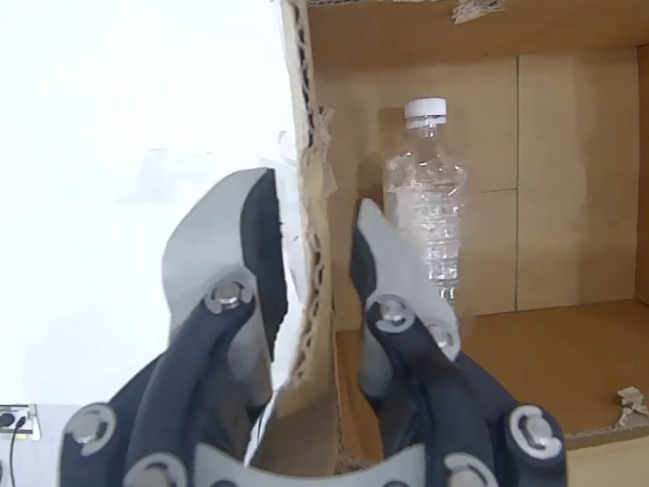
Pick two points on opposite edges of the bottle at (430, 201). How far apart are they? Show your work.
True size ~ 6.3 cm
Edges: (384, 198), (463, 204)
Size in the image = sqrt((463 - 384)**2 + (204 - 198)**2) = 79 px
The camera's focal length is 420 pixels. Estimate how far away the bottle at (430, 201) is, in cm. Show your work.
Depth = focal length * true size / size in the image = 420 * 6.3 / 79 = 33.5 cm
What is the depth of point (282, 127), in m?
0.334
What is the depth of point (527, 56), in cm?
33.6
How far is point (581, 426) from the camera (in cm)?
22.1
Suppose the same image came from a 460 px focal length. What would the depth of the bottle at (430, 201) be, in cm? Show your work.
Depth = focal length * true size / size in the image = 460 * 6.3 / 79 = 36.7 cm
